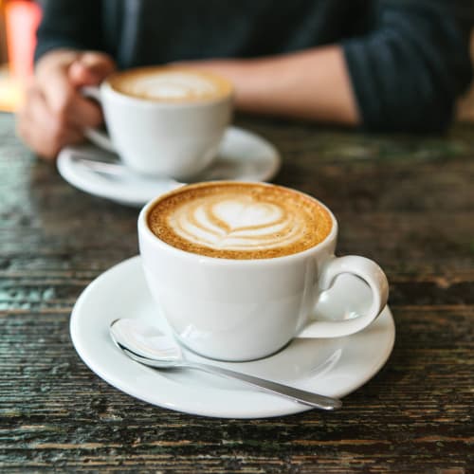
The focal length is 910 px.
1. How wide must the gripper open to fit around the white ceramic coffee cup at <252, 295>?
approximately 8.2cm
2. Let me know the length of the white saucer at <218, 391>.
approximately 14.3cm
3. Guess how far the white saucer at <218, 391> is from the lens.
approximately 40.1cm
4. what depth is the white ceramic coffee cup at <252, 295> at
approximately 41.3cm
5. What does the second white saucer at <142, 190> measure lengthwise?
approximately 16.0cm
